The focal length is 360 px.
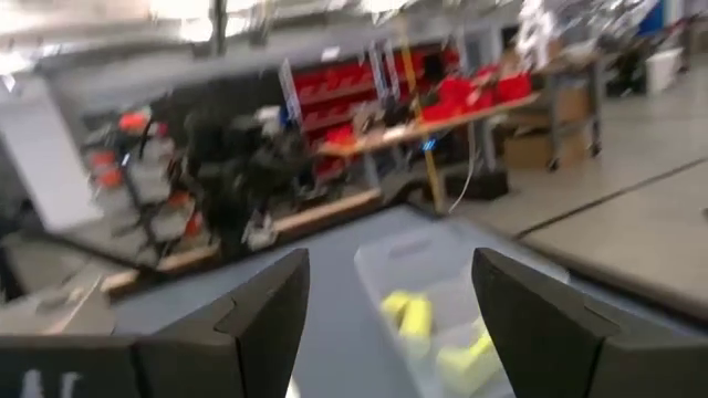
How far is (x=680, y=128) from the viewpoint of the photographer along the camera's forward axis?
3.392 m

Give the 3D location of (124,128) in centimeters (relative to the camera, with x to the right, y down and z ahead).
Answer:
(-158.7, -50.2, 243.6)

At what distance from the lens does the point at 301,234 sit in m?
0.718

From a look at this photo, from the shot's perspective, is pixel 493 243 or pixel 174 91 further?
pixel 174 91

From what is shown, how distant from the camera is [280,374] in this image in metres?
0.077

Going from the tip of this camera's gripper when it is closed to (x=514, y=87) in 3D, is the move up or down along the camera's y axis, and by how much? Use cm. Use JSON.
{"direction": "up", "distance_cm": 88.4}

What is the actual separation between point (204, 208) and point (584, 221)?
224.7 cm

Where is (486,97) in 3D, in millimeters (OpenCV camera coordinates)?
(972, -771, 2640)

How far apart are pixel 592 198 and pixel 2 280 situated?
2.859m

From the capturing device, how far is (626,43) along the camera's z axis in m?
4.430

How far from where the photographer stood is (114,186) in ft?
7.567

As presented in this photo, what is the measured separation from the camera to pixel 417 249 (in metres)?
0.434

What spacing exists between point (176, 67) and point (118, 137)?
1.879 meters

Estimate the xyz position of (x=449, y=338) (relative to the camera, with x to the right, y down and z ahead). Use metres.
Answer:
(0.069, 0.100, 0.261)

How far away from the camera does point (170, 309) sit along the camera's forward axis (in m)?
0.559

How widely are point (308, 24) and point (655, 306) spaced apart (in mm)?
4608

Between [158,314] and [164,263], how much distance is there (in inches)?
6.46

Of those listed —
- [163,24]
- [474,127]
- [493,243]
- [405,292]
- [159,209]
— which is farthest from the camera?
[163,24]

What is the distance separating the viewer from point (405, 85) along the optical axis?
4.223 m

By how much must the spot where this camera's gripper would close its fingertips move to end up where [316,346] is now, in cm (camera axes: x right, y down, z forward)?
(-5.3, 14.4, 29.0)

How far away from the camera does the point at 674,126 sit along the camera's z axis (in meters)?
3.472

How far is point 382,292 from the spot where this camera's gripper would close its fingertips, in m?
0.338

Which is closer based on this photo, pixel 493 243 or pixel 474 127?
pixel 493 243

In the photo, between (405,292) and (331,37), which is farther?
(331,37)

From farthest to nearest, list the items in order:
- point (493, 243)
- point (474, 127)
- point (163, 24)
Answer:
point (163, 24)
point (474, 127)
point (493, 243)

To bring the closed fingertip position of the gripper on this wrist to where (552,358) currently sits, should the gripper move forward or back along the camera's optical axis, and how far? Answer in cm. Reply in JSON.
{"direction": "back", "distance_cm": 4.0}

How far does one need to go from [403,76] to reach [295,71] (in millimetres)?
1269
